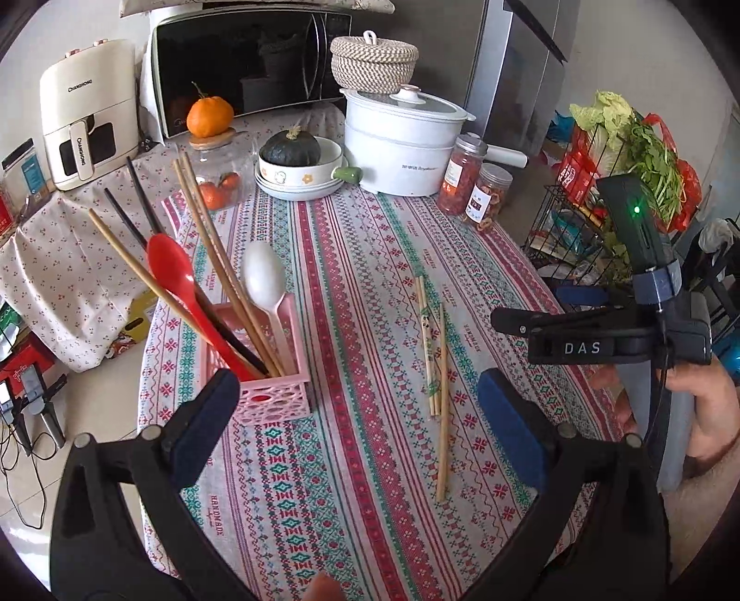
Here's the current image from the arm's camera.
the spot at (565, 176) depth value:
42.6 centimetres
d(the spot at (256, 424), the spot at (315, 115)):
70.6 centimetres
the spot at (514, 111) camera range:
61.3 centimetres
